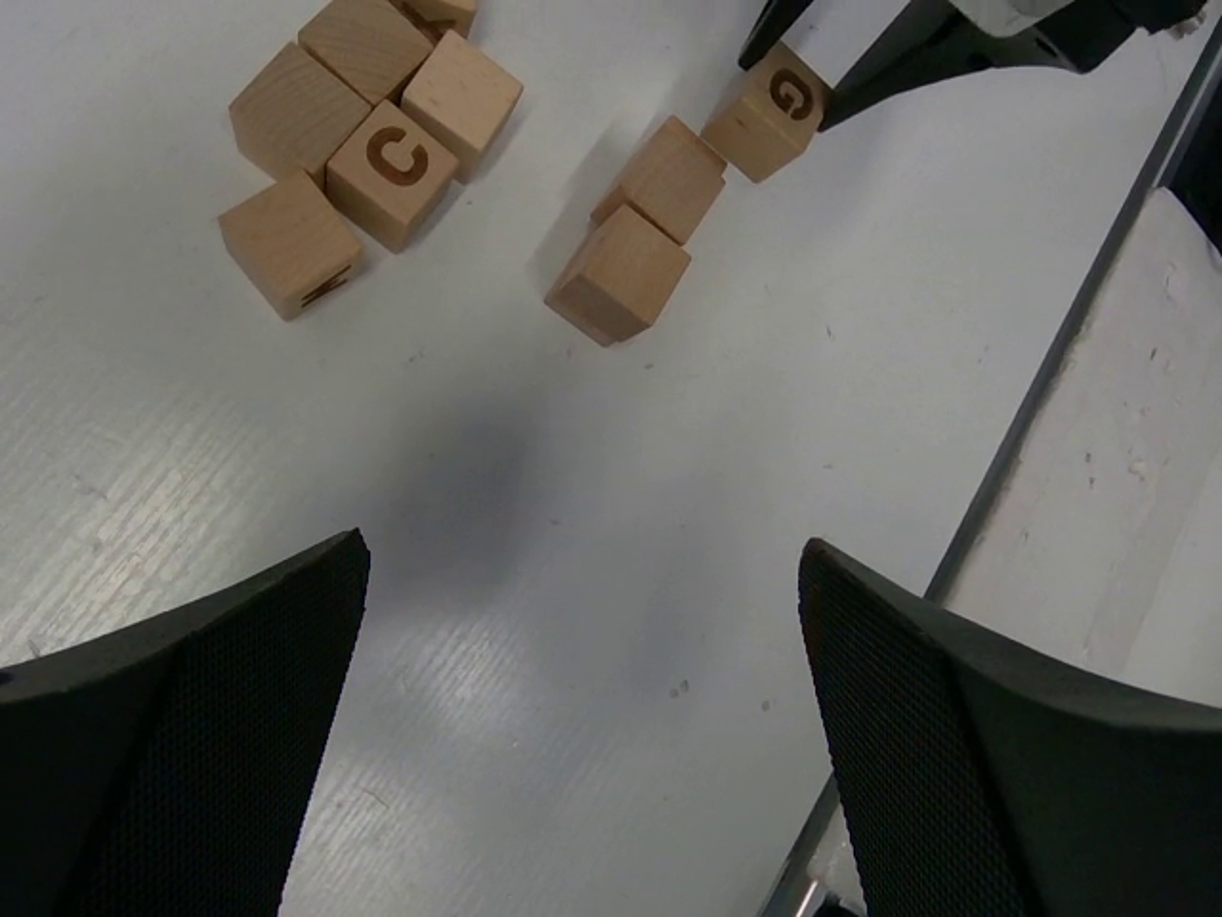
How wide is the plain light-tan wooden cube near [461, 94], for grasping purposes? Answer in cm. 3.0 centimetres
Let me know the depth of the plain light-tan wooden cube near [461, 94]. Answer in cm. 24.2 centimetres
